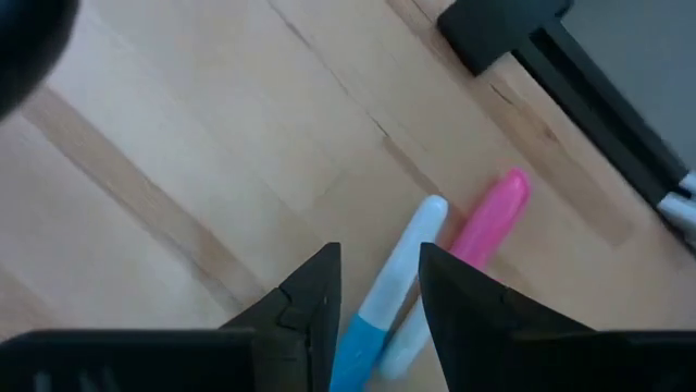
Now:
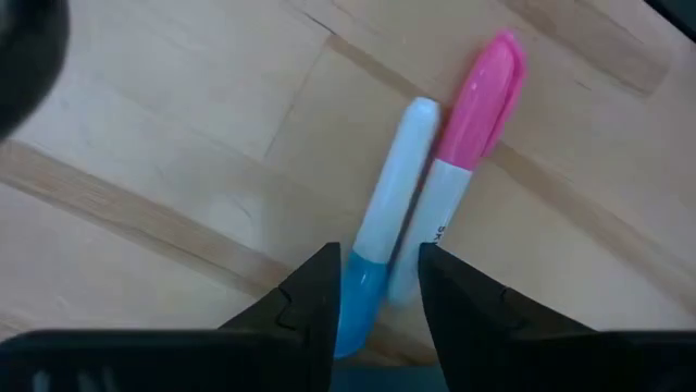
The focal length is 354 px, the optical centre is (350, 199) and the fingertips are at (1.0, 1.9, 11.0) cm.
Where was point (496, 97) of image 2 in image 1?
[504, 219]
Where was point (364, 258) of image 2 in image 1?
[366, 321]
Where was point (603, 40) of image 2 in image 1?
[588, 197]
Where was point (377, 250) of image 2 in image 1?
[378, 319]
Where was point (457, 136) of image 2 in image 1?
[468, 242]
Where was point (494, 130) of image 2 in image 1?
[494, 241]
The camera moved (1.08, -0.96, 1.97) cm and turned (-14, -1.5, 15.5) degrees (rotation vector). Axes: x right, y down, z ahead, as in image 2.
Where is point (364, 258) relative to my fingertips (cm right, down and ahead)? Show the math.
Same point in image 1: (366, 321)
Lens distortion: small
Corrected for the turn = (366, 321) rotated by (14, 1.5, -15.5) degrees = (393, 222)
Parallax in y = 222 - 258 = -36 px
Pixels from centre = 222 - 199 = 23 px
Depth = (focal length * move down - pixels from centre * move ahead) / parallax = (354 * (-0.96) - 23 * 1.97) / (-36) = (-339.84 - 45.31) / (-36) = -385.15 / (-36) = 10.7 cm
Right of the camera = (x - centre x) * depth / focal length = (364 - 350) * 10.7 / 354 = 0.4 cm
Down from the camera = (y - centre y) * depth / focal length = (258 - 199) * 10.7 / 354 = 1.8 cm
Offset = (right, down, depth) - fingertips = (0.4, 1.8, 10.7) - (1.0, 1.9, 11.0) = (-0.6, -0.1, -0.3) cm
If I closed now, would that point be between the fingertips? yes
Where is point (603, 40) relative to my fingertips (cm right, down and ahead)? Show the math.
Same point in image 1: (588, 197)
Lens distortion: small, but the shift is too small to rely on once the turn is undone
Estimated depth: about 10.9 cm
Right of the camera: about 7.9 cm
Down from the camera: about -5.0 cm
Offset = (right, down, depth) - fingertips = (7.9, -5.0, 10.9) - (1.0, 1.9, 11.0) = (6.9, -6.9, -0.1) cm
If I closed now, would that point be between the fingertips? no
